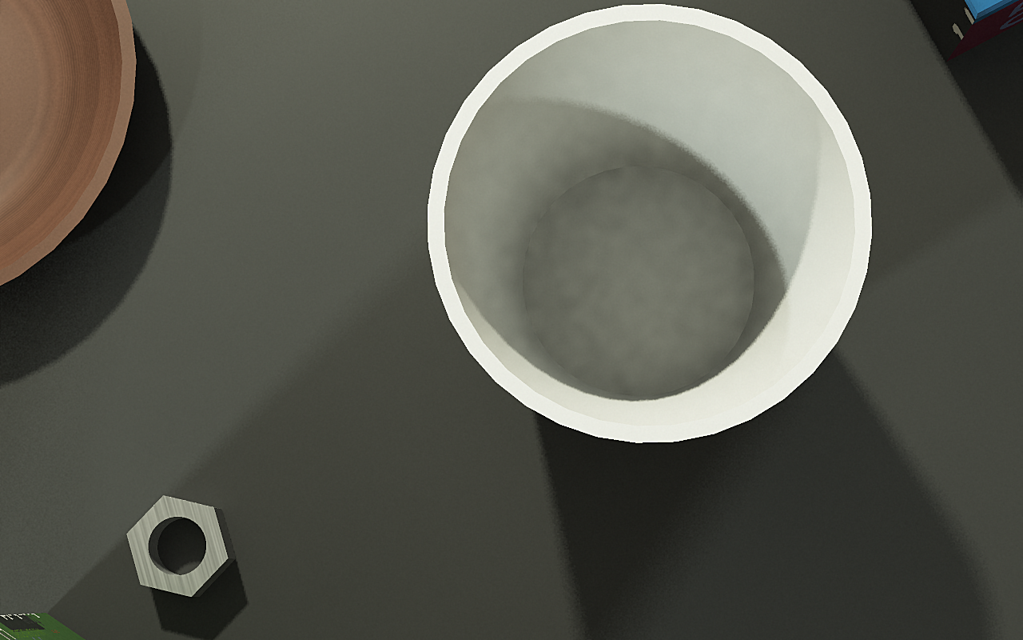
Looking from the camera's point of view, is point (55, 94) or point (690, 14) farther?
point (55, 94)

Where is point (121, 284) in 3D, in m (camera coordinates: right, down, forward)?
(-0.085, -0.008, 0.477)

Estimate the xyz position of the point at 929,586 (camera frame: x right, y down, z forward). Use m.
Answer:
(0.089, 0.057, 0.464)

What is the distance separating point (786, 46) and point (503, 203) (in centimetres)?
8.2

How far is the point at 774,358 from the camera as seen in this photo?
1.357ft

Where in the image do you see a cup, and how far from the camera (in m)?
(649, 223), 0.471 m

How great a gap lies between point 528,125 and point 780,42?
0.081 metres

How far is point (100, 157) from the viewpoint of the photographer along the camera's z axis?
1.520ft

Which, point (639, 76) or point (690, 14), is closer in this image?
point (690, 14)

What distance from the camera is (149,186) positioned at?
480 mm

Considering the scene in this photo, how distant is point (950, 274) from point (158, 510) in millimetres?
177

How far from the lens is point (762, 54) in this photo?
0.396m

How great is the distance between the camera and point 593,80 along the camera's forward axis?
42.1 cm

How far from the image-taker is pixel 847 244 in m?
0.395

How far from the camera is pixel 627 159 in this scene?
46.8cm

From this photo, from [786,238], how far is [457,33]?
0.301 ft

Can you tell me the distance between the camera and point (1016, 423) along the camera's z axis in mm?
467

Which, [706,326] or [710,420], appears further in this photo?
[706,326]
